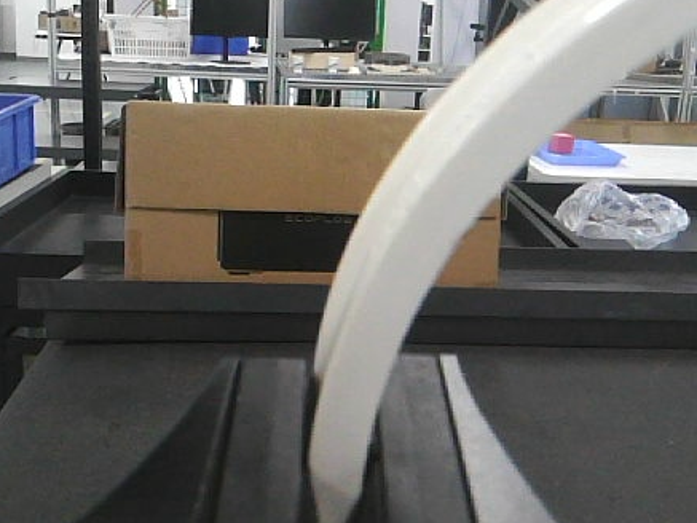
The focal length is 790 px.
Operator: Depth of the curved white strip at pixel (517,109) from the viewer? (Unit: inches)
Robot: around 2.9 inches
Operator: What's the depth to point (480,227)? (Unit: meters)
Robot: around 0.963 meters
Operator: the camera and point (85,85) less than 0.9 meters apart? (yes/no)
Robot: no
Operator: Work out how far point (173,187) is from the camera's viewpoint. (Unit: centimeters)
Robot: around 90.9 centimeters
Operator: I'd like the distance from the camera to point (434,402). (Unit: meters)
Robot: around 0.094 meters
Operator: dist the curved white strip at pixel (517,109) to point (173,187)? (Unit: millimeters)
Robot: around 866 millimeters
